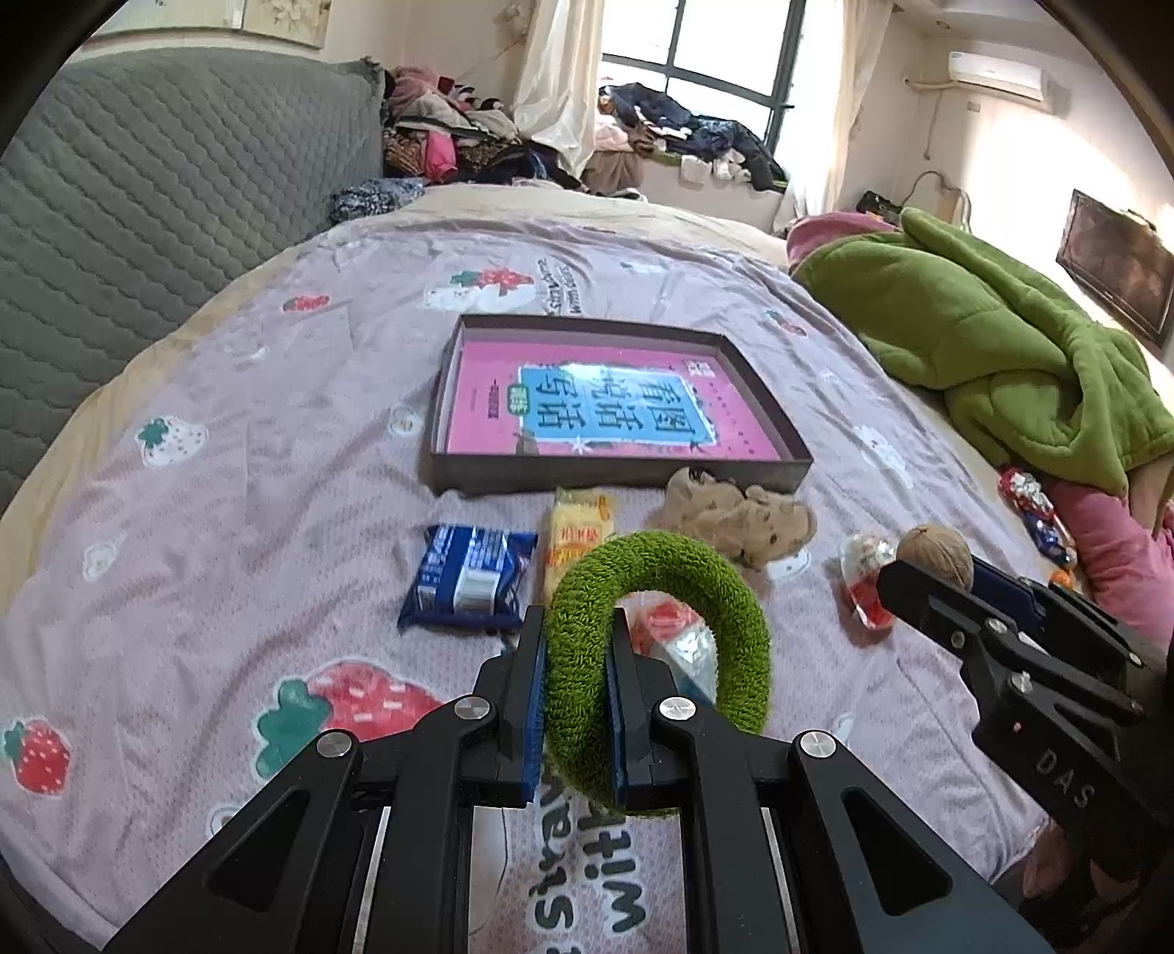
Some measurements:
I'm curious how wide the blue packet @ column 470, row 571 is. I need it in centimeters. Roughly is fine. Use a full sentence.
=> To grasp the blue packet @ column 470, row 571, the gripper must open about 6 centimeters.
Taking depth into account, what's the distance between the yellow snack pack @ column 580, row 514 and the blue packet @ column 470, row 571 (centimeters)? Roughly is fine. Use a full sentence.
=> A straight line from the yellow snack pack @ column 580, row 514 to the blue packet @ column 470, row 571 would be 7 centimeters long.
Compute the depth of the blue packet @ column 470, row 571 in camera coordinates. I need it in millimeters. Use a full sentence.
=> The camera is separated from the blue packet @ column 470, row 571 by 241 millimeters.
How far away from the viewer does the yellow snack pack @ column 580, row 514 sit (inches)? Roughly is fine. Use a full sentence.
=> The yellow snack pack @ column 580, row 514 lies at roughly 11 inches from the camera.
